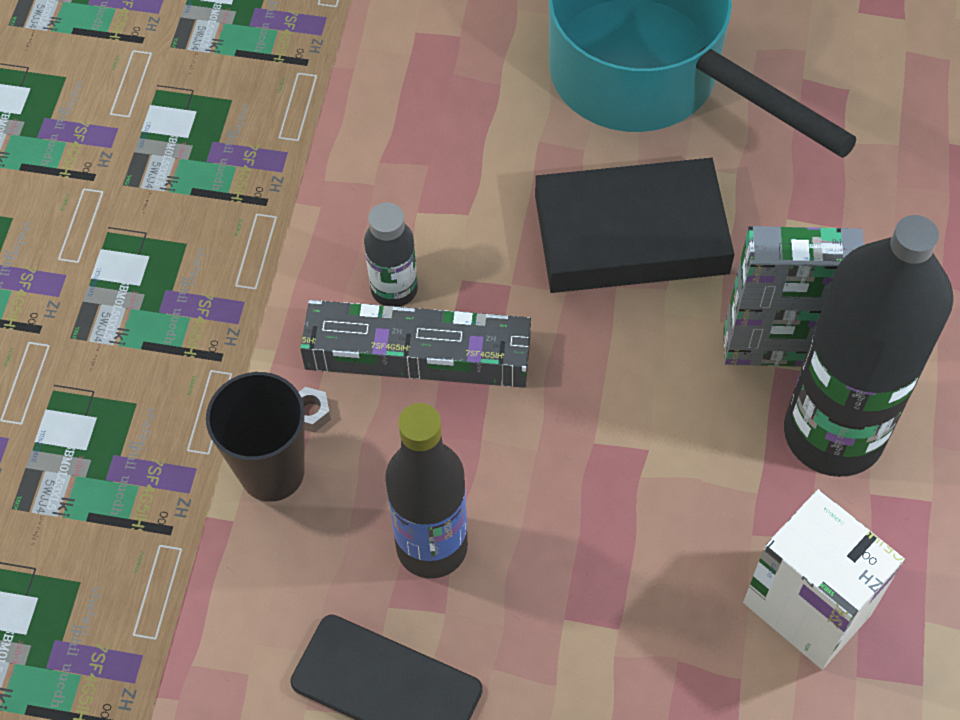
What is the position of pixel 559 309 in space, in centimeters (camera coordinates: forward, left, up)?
(144.6, -7.2, 4.5)

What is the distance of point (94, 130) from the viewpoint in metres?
2.420

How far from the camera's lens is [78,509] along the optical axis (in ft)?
6.971

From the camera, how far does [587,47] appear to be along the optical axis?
5.195 feet

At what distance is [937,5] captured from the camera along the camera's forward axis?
1609mm

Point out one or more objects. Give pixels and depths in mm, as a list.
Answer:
- box [821,578]: 1188 mm

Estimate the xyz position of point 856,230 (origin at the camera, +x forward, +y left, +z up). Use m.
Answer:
(1.282, -0.300, 0.103)

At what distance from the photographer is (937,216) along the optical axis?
148.9 centimetres

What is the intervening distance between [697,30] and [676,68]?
5.95 inches

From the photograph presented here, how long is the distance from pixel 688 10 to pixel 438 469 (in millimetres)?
639

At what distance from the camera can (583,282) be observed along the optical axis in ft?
4.735

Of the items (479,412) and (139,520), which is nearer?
(479,412)

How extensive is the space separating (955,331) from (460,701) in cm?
55.3

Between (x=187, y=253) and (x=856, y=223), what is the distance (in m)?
1.130

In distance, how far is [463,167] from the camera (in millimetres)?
1521

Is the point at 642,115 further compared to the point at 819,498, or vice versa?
the point at 642,115

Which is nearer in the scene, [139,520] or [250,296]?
[139,520]

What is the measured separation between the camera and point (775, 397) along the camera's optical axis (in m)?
1.401
